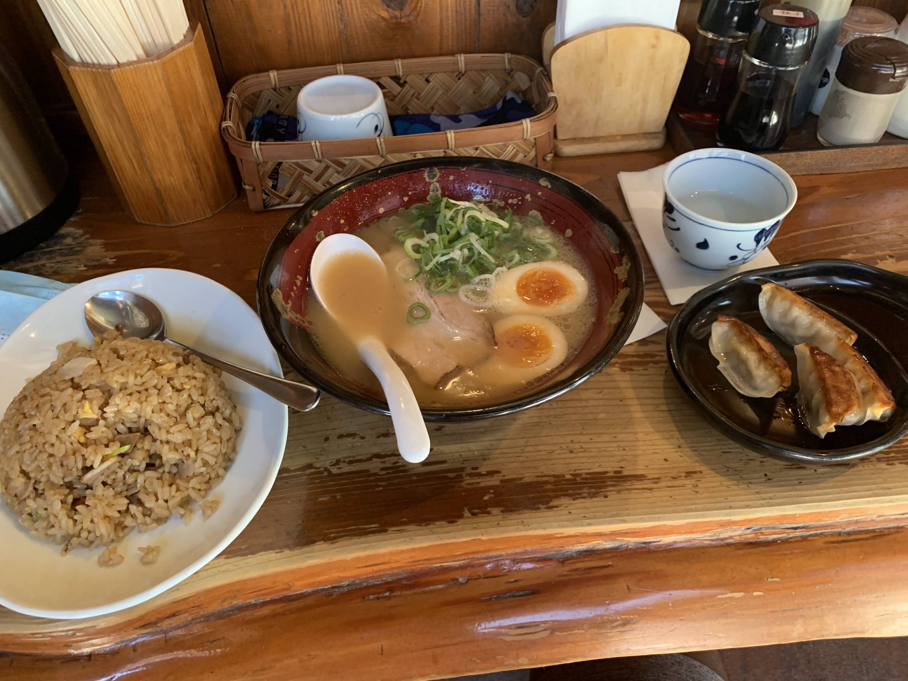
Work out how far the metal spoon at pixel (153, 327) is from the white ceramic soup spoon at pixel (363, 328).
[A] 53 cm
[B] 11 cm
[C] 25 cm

[B] 11 cm

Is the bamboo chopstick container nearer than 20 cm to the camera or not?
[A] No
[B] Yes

[A] No

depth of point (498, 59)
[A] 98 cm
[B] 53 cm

[B] 53 cm

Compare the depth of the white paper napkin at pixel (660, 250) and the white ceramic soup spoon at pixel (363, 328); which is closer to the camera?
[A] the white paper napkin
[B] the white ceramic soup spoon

[B] the white ceramic soup spoon

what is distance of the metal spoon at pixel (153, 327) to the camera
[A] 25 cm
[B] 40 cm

[B] 40 cm

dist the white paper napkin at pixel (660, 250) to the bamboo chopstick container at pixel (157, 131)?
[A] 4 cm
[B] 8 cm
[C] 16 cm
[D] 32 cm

[D] 32 cm

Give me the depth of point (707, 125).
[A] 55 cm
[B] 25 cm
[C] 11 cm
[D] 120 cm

[A] 55 cm

